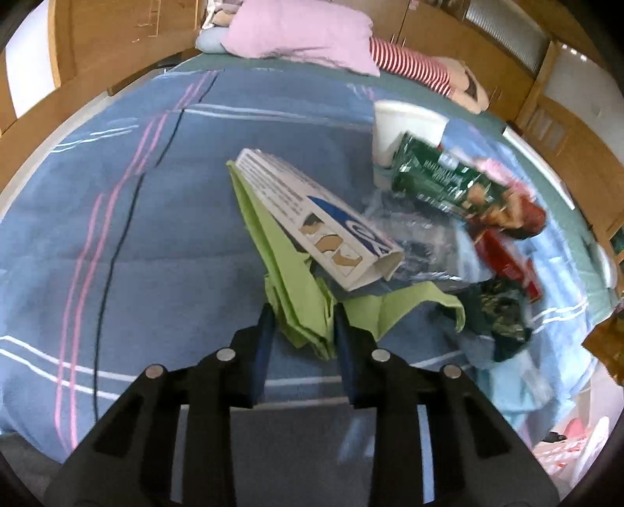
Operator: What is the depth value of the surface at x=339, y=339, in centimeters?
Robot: It's roughly 9.6 cm from the lens.
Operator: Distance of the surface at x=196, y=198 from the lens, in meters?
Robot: 0.179 m, roughly.
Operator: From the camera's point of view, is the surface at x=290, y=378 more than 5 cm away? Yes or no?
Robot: Yes
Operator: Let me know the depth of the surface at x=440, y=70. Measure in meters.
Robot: Estimated at 0.663 m.
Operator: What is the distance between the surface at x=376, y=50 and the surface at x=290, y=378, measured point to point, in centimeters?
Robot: About 100.7 cm apart.
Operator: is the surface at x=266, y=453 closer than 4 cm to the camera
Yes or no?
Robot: No
